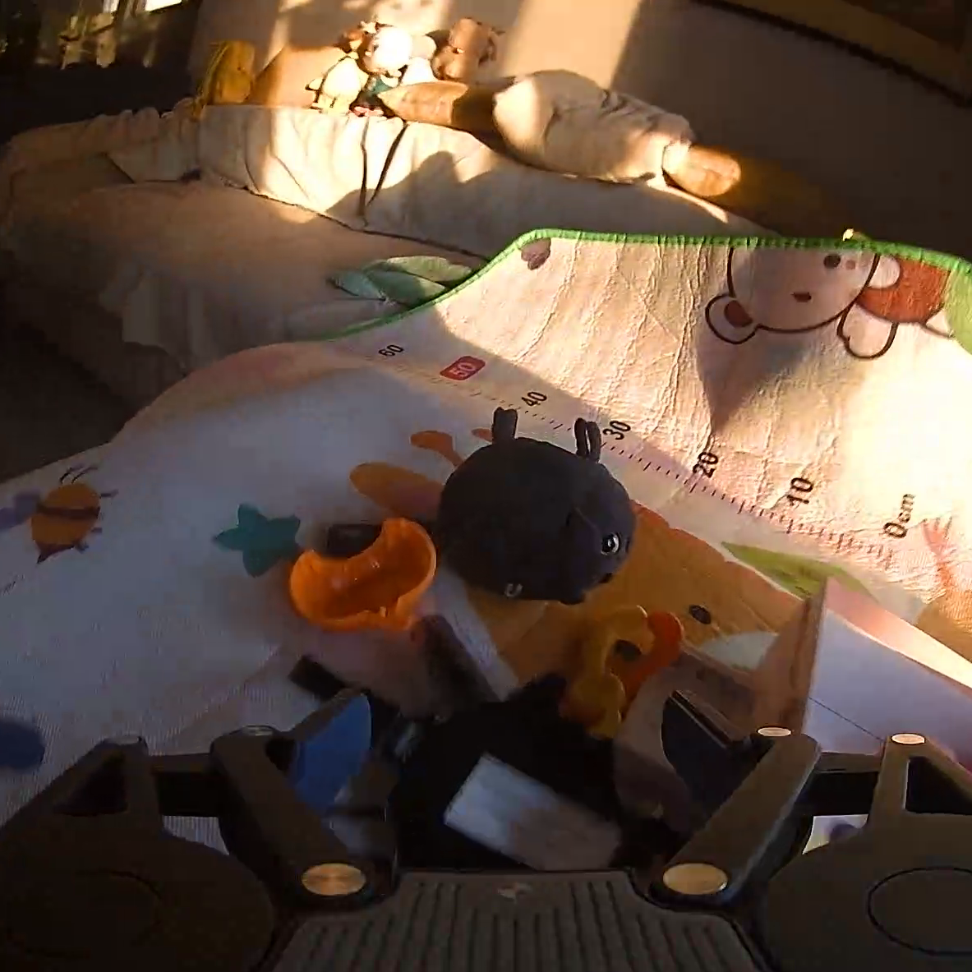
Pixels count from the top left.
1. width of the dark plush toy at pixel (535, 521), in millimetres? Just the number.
87
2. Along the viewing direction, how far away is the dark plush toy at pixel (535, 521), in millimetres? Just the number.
260
